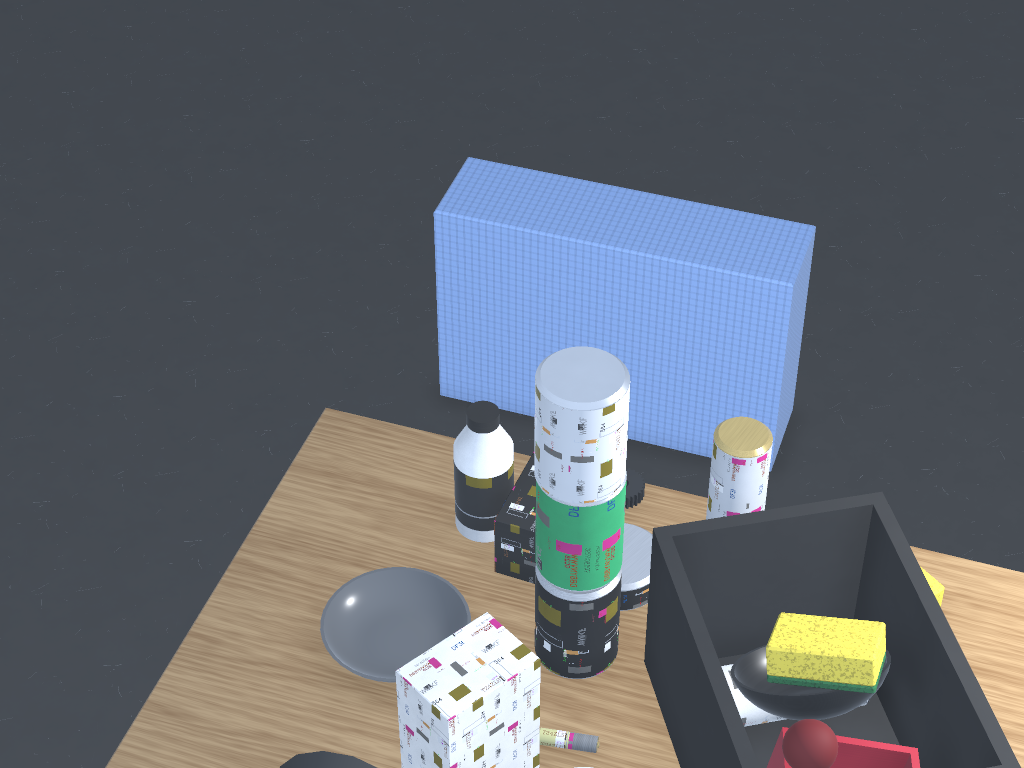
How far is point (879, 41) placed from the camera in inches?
167.60

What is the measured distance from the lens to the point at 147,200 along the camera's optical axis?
12.568ft

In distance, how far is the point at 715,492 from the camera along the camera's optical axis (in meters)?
1.78

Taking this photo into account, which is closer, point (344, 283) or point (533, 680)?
point (533, 680)

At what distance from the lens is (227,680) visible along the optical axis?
1.72 meters

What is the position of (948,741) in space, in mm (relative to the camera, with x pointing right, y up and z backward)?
(344, -282, -1542)

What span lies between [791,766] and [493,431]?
43.1 cm

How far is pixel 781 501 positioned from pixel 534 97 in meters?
1.25

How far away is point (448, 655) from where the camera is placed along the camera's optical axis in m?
1.52

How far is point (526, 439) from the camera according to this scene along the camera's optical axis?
3322 millimetres

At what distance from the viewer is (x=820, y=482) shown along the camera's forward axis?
10.643 ft

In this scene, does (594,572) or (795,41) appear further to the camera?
(795,41)

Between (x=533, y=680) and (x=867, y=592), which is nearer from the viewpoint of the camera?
(x=533, y=680)

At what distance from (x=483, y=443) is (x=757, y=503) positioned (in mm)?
256

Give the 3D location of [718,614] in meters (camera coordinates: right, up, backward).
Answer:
(0.178, -0.199, -1.690)

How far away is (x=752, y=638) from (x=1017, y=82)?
270.2 cm

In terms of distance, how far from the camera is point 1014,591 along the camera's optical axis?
1793 mm
